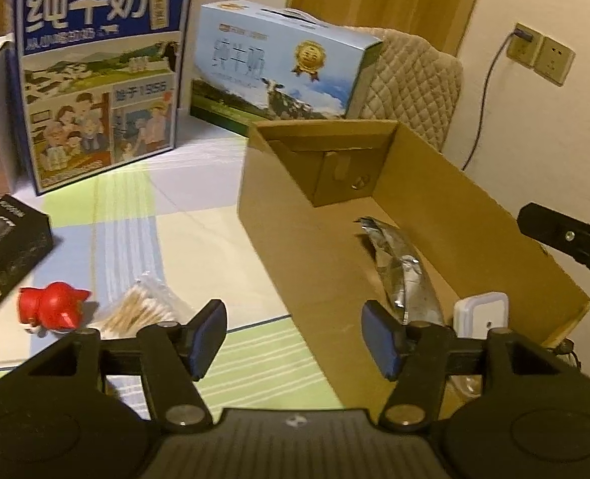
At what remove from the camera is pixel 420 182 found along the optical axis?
0.464 meters

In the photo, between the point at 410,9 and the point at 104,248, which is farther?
the point at 410,9

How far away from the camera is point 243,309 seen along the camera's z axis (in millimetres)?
370

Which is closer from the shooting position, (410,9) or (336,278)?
(336,278)

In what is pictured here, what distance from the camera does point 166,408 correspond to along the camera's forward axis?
0.064 m

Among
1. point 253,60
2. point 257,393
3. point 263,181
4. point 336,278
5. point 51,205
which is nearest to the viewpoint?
point 336,278

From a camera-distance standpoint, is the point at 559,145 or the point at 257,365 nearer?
the point at 257,365

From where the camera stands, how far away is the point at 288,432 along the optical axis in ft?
0.192

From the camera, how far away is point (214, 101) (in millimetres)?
596

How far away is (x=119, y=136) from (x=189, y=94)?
244mm

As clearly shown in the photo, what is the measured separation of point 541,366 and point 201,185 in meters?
0.475

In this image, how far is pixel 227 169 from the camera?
53.7 cm

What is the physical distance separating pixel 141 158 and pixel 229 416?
51.1 centimetres

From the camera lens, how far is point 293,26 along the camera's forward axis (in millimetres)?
475

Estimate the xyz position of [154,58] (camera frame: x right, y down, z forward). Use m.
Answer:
(-0.180, -0.228, 0.415)

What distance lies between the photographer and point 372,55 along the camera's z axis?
50.6 centimetres

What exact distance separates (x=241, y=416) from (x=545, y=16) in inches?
37.09

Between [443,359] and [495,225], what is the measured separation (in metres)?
0.343

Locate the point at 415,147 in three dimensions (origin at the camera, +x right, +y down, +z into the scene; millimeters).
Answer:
(155, -117, 456)

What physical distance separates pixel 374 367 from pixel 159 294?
8.25 inches

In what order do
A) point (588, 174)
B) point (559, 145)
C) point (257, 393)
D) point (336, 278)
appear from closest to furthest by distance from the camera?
1. point (336, 278)
2. point (257, 393)
3. point (588, 174)
4. point (559, 145)

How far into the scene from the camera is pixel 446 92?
0.841m

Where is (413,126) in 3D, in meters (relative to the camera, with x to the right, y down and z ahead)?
(0.291, -0.273, 0.857)
